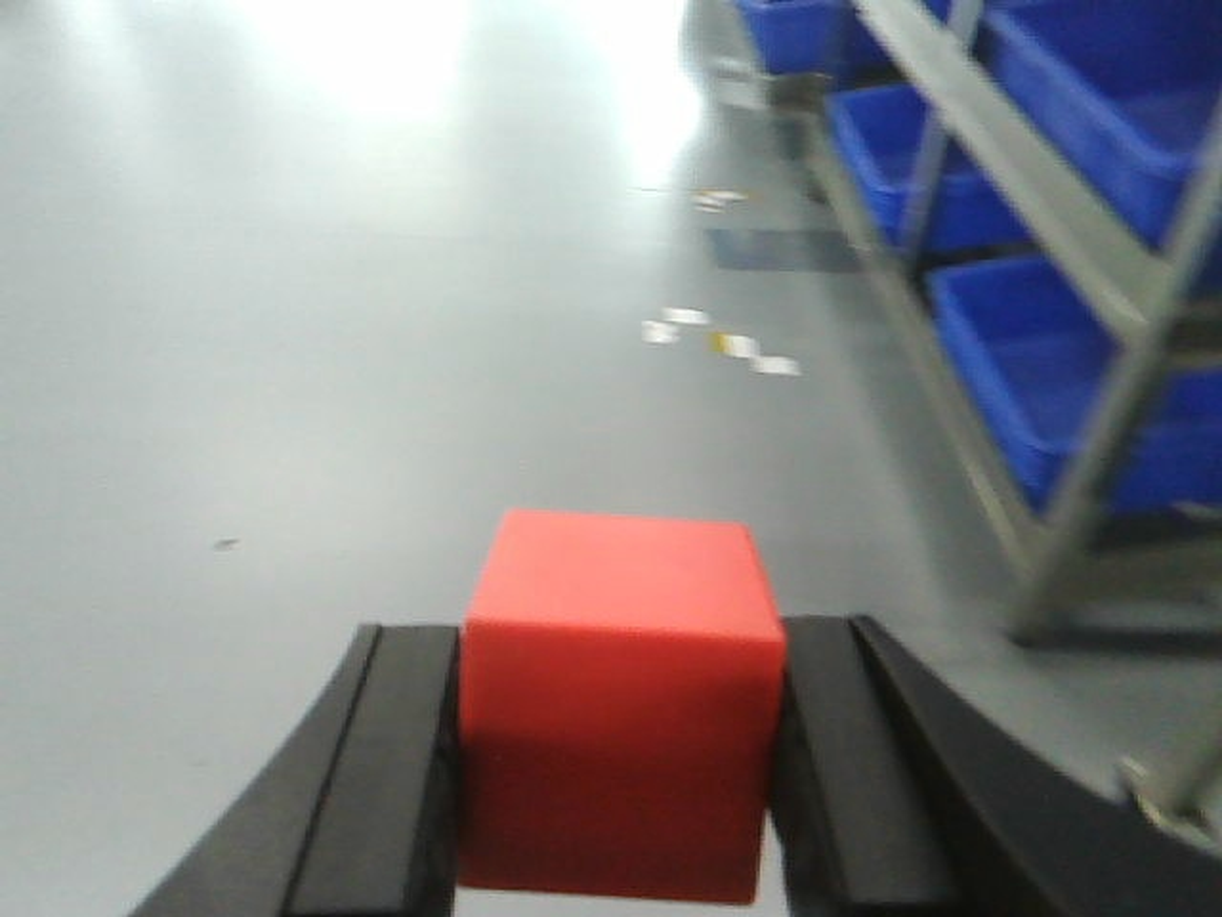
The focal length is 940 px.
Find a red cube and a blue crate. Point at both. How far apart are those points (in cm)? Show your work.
Red cube: at (625, 639), depth ≈ 10.4 cm
Blue crate: at (1028, 348), depth ≈ 161.1 cm
Difference across the image ≈ 72.4 cm
Depth difference = 161.1 − 10.4 = 150.7 cm
Distance = √(difference across the image² + depth difference²) = √(72.4² + 150.7²) = 167.2 cm
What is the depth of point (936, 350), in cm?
163.4
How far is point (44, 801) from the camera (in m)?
1.095
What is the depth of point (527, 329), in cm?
181.8
